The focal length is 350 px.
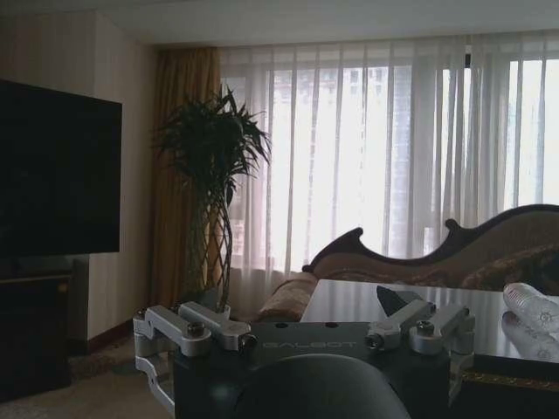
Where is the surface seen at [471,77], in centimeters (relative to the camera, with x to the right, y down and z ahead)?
(140.5, -100.1, 252.3)

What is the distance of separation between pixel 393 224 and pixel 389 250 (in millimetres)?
195

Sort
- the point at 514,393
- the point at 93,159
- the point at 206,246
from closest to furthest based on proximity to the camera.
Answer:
1. the point at 514,393
2. the point at 93,159
3. the point at 206,246

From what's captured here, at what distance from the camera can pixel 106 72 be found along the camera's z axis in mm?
2205

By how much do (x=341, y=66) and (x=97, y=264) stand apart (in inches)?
89.28

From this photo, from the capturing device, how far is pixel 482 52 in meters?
2.505

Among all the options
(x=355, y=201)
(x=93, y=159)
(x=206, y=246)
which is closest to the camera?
(x=93, y=159)

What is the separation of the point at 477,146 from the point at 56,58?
291.9 cm

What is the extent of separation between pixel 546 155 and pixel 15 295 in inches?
132.97

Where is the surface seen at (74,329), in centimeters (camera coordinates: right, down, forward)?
(-132.1, 75.0, 217.2)

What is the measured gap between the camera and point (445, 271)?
1.858 metres

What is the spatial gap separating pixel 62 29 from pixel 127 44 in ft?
1.296

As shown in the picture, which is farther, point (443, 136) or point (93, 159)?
point (443, 136)

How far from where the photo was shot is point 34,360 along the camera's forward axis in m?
1.701

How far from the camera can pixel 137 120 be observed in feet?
8.366

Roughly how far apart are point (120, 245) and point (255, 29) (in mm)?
1786

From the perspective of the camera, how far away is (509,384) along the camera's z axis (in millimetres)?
471

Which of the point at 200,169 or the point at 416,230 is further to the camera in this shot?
the point at 416,230

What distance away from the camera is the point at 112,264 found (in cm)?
237.8

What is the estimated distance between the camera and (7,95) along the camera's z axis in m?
1.703

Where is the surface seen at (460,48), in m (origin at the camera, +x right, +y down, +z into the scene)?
(1.324, -1.211, 2.515)

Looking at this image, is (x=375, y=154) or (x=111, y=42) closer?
(x=111, y=42)

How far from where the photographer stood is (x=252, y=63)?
278.7cm
